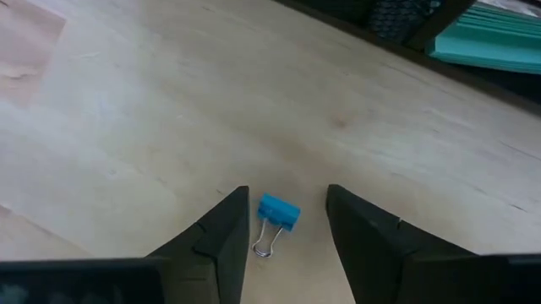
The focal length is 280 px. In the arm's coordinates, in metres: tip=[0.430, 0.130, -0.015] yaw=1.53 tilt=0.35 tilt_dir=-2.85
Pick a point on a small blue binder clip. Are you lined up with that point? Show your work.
Small blue binder clip: at (279, 212)
Where the gripper would land: (296, 198)
Gap right in the image ≈ -0.006 m
Gap up in the image ≈ -0.002 m
Image right, in the arm's axes = (cos(yaw), sin(yaw)) = (cos(1.53), sin(1.53)) = (0.041, 0.999)
Image up, in the arm's axes = (-sin(yaw), cos(yaw)) = (-0.999, 0.041)
Move = gap right × image right + gap up × image up = -0.006 × (0.041, 0.999) + (-0.002) × (-0.999, 0.041) = (0.002, -0.006) m
New position = tip + move = (0.430, 0.130) + (0.002, -0.006) = (0.432, 0.124) m
Distance to move = √(0.002² + (-0.006)²) = 0.006 m
Lined up (within 0.02 m)? 0.006 < 0.02, so yes
